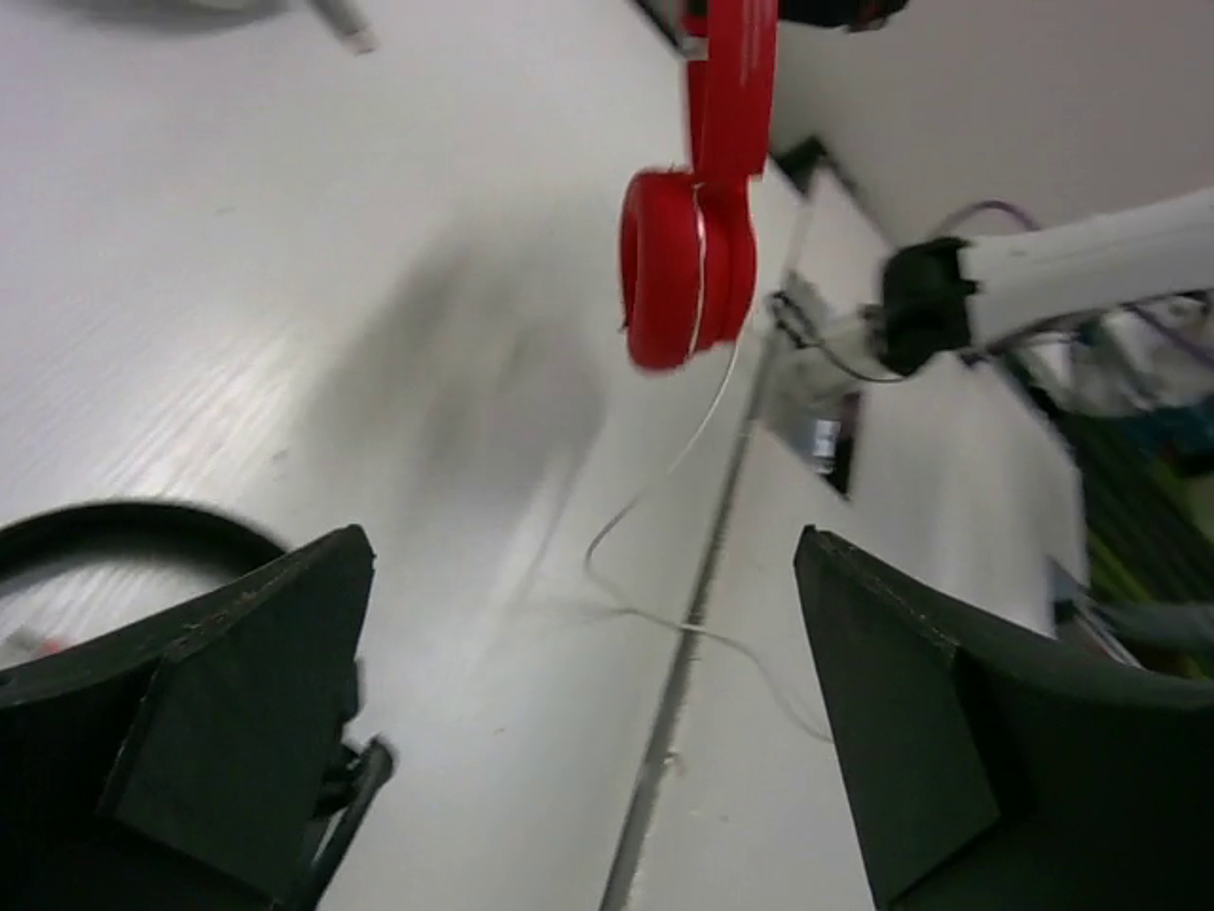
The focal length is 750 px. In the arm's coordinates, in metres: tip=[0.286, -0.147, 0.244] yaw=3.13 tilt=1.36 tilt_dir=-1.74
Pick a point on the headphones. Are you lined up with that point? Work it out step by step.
Headphones: at (689, 260)
Spot straight below the gripper: (277, 688)
Offset right in the picture ~ 0.078 m
Offset up in the picture ~ 0.142 m
Picture right, in the arm's axes = (cos(yaw), sin(yaw)) = (cos(3.13), sin(3.13)) = (-1.000, 0.012)
Picture up, in the arm's axes = (-sin(yaw), cos(yaw)) = (-0.012, -1.000)
Move = offset right * picture right + offset up * picture up = 0.078 * (-1.000, 0.012) + 0.142 * (-0.012, -1.000) = (-0.080, -0.141) m
Target = tip + move = (0.286, -0.147) + (-0.080, -0.141) = (0.206, -0.288) m
Distance to move = sqrt((-0.080)**2 + (-0.141)**2) = 0.162 m
Lined up (within 0.02 m)? 0.162 >= 0.02, so no
